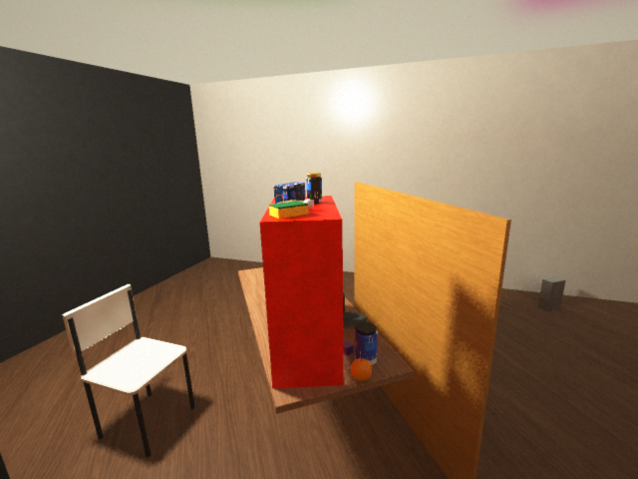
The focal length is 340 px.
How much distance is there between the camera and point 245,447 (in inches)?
78.06

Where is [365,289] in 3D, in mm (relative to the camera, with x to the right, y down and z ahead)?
(345, 374, 2512)

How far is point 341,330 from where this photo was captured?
117.0 centimetres

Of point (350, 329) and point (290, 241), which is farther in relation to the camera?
point (350, 329)

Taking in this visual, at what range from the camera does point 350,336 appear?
1536 millimetres

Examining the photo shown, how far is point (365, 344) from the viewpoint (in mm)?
1301

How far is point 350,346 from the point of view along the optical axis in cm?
140.1

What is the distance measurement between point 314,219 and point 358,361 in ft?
1.863

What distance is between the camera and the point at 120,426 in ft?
7.070

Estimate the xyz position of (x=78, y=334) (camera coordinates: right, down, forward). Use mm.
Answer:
(-1353, 535, 1898)

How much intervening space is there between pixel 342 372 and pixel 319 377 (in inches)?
3.34

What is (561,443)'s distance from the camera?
1.953m

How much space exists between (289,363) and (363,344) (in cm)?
29.7

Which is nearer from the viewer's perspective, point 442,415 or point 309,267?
point 309,267

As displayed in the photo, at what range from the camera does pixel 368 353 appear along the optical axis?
131.2 cm

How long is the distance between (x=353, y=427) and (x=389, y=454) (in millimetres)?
266

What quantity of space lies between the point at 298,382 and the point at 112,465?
58.23 inches

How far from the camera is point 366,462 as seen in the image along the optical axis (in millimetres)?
1871

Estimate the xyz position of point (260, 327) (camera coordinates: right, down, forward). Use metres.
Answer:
(-0.282, 0.426, 1.631)

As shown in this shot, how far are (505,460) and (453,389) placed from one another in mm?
648

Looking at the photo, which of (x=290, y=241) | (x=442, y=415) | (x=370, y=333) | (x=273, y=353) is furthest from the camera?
(x=442, y=415)

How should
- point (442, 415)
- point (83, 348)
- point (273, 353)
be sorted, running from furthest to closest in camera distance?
point (83, 348)
point (442, 415)
point (273, 353)

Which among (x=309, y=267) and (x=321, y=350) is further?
(x=321, y=350)
